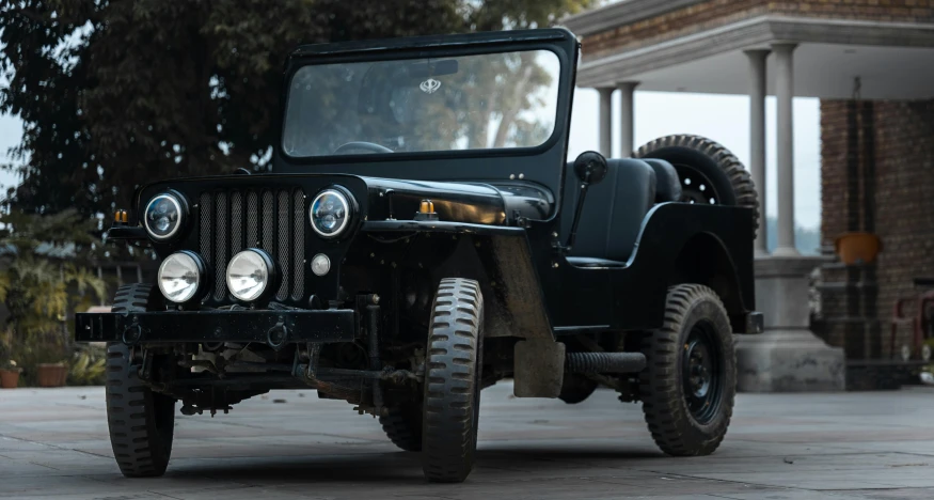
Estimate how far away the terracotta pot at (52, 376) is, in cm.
1684.4
